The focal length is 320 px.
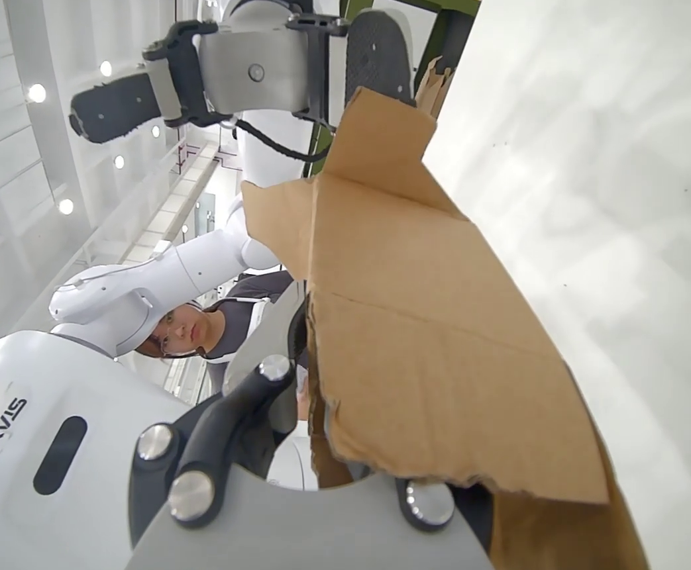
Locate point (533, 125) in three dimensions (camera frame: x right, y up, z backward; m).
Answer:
(0.210, 0.179, -0.345)

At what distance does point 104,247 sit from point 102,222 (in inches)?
16.48

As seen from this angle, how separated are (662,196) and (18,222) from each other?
5.534m

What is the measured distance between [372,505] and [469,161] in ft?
1.614

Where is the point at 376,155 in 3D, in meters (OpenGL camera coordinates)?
(0.013, 0.057, -0.135)

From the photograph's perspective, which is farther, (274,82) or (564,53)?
(564,53)

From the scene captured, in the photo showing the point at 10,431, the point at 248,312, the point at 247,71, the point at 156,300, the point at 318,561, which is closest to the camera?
the point at 318,561

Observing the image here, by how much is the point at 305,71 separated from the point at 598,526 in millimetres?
206

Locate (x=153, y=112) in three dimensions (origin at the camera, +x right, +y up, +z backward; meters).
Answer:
(-0.090, 0.081, -0.136)

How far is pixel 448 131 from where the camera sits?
1.709 ft

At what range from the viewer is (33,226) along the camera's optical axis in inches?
148.63

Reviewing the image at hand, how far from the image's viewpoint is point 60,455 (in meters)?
0.257

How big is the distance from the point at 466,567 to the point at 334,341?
0.154 ft

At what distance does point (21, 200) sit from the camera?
349.6 cm

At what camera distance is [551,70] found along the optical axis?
1.056ft

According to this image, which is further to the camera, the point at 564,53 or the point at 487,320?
the point at 564,53

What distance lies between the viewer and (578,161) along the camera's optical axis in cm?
29.1

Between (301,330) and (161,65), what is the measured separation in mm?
136

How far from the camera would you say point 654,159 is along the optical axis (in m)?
0.227

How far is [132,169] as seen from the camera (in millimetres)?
5512

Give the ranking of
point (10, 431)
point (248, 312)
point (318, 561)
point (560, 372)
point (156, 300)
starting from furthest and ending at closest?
1. point (248, 312)
2. point (156, 300)
3. point (10, 431)
4. point (560, 372)
5. point (318, 561)

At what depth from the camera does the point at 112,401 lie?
31.5 cm

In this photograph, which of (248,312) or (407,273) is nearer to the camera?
(407,273)
